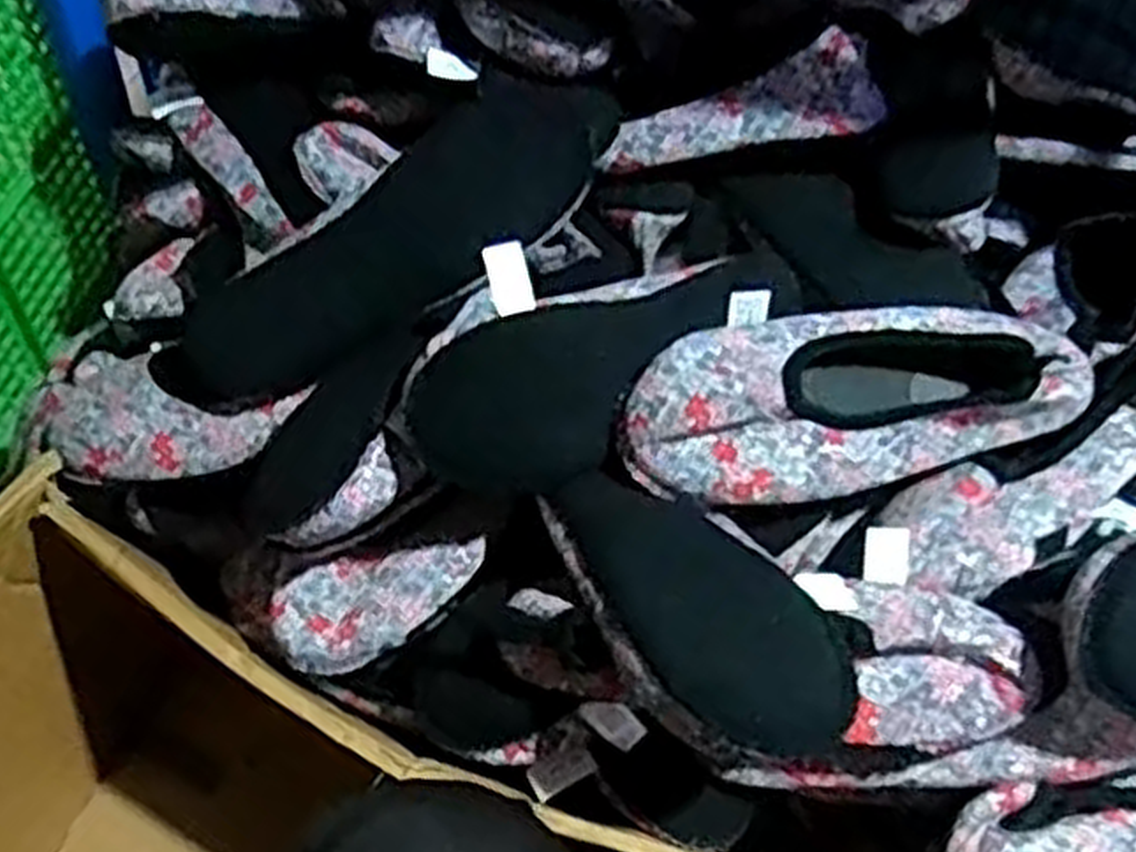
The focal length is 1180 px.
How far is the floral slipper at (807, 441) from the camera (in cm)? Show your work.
Edges: (619, 432), (1093, 373)
True size across the view ≈ 25.2 cm
Size in the image = sqrt((1093 - 619)^2 + (432 - 373)^2) = 478 px
Distance from the camera = focal length * true size / size in the image = 1180 * 25.2 / 478 = 62.2 cm
